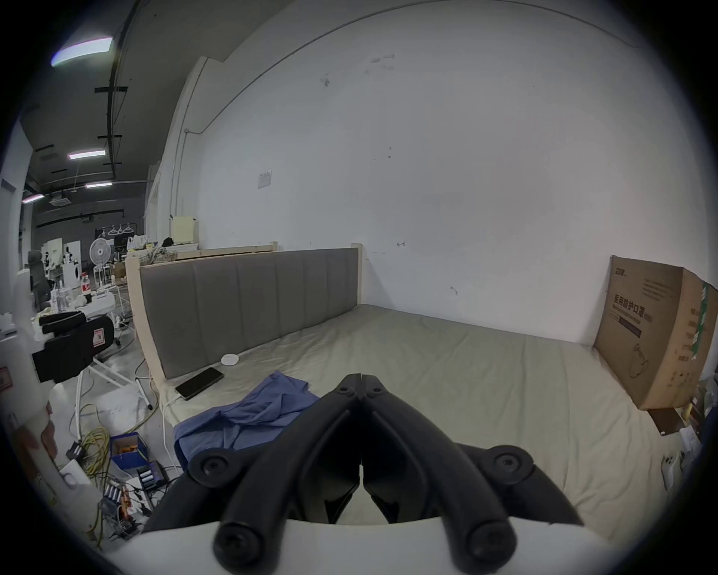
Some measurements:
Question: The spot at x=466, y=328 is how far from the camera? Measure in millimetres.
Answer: 985 millimetres

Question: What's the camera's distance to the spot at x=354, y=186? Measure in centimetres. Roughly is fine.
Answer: 131 centimetres

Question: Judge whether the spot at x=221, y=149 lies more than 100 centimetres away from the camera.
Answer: Yes

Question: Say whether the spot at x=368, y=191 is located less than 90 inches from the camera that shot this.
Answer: Yes

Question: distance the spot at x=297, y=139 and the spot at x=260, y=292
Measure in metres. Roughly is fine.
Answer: 1.52 metres

